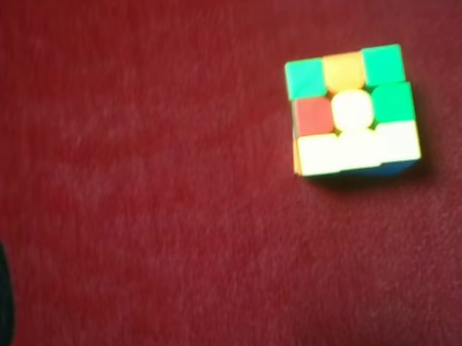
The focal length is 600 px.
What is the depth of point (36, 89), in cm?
34.7
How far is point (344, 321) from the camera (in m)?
0.32
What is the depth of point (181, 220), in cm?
33.2
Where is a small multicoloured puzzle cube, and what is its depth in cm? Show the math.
Location: (351, 113)
Edges: (293, 123), (413, 106)
Size in the image = sqrt((413 - 293)^2 + (123 - 106)^2) = 121 px
Real size: about 5.5 cm
Distance from the camera = focal length * real size / size in the image = 600 * 5.5 / 121 = 27.3 cm
